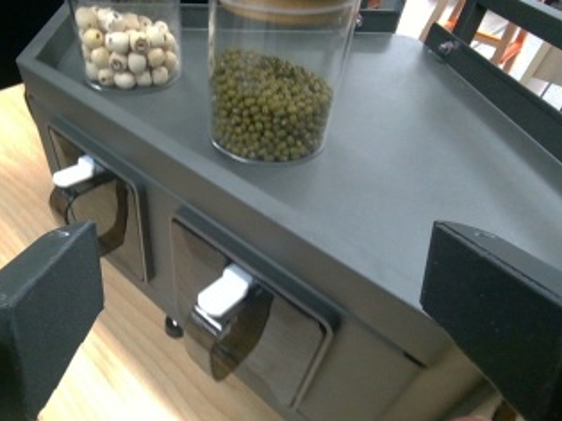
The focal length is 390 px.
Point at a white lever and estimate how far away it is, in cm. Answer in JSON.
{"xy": [223, 295], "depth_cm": 15.3}
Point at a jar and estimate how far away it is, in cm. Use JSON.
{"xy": [279, 40], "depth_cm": 15.9}
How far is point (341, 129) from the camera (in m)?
0.227
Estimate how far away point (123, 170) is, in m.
0.191
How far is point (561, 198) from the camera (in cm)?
19.7
